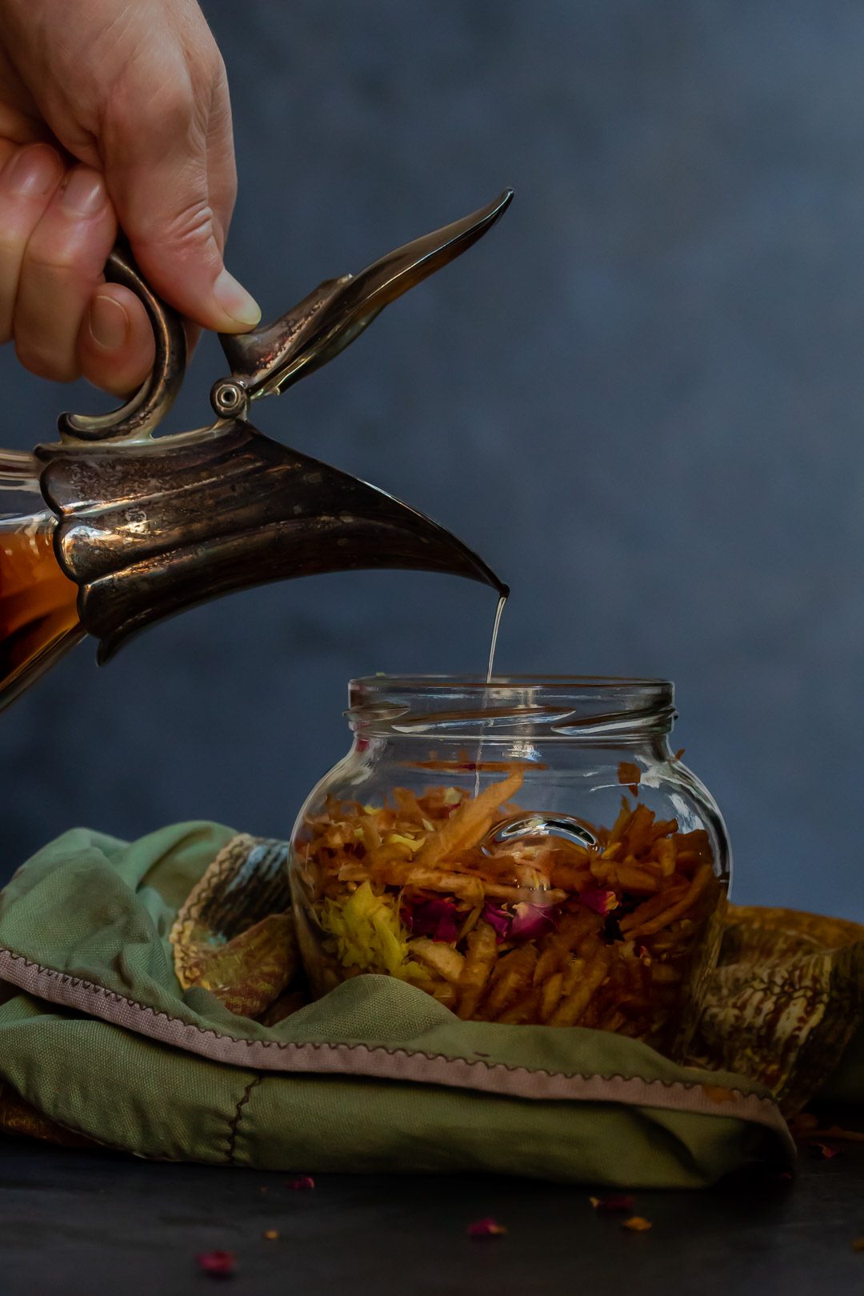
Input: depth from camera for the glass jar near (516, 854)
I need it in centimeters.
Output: 53.8
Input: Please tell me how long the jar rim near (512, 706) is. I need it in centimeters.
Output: 7.9
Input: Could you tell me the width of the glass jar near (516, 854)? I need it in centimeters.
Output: 10.1
